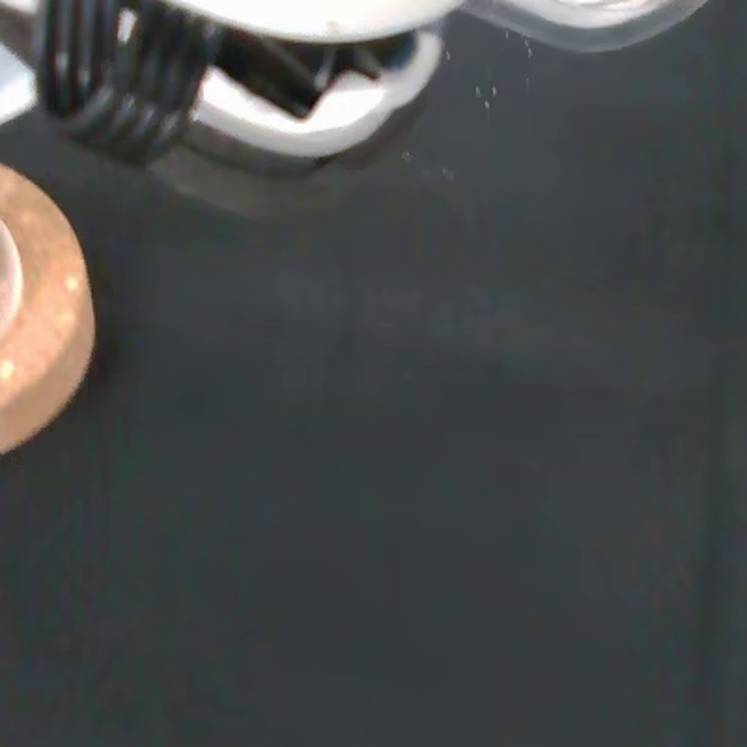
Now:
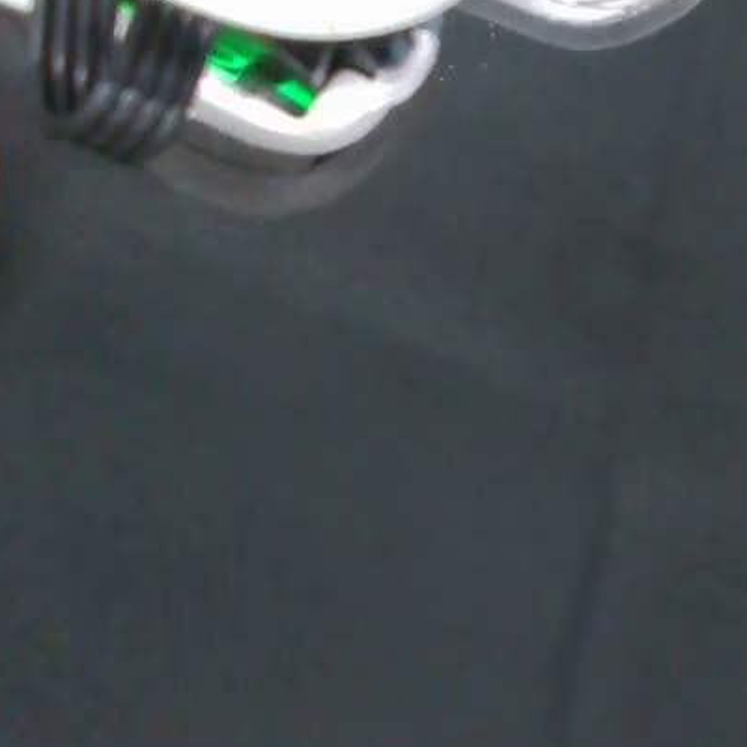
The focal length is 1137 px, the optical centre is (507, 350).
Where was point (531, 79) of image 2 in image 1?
[572, 85]
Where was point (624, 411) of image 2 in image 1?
[720, 383]
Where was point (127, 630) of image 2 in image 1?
[275, 662]
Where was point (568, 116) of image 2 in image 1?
[615, 112]
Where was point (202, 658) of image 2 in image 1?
[348, 678]
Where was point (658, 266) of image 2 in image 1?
[731, 236]
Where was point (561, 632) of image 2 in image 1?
[692, 606]
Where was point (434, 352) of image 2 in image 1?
[519, 359]
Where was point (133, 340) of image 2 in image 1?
[239, 400]
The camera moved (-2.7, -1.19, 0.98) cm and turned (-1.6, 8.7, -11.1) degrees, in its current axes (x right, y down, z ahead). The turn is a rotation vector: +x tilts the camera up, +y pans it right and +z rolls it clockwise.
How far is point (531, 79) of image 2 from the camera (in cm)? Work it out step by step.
Match in image 1: (572, 85)
Lens distortion: small
Corrected for the turn = (572, 85) rotated by (1.6, -8.7, 11.1) degrees = (453, 52)
Disparity in x = 453 − 531 = -78 px
Pixels from centre = 453 − 507 = -54 px
Depth = (focal length × move right − pixels from centre × move ahead) / disparity = (1137 × (-2.7) − (-54) × 0.98) / (-78) = (-3069.9 − (-52.92)) / (-78) = -3016.98 / (-78) = 38.7 cm
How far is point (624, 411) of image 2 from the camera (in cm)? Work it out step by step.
Match in image 1: (720, 383)
Lens distortion: small
Corrected for the turn = (720, 383) rotated by (1.6, -8.7, 11.1) degrees = (539, 374)
Disparity in x = 539 − 624 = -85 px
Pixels from centre = 539 − 507 = 32 px
Depth = (focal length × move right − pixels from centre × move ahead) / disparity = (1137 × (-2.7) − 32 × 0.98) / (-85) = (-3069.9 − 31.36) / (-85) = -3101.26 / (-85) = 36.5 cm
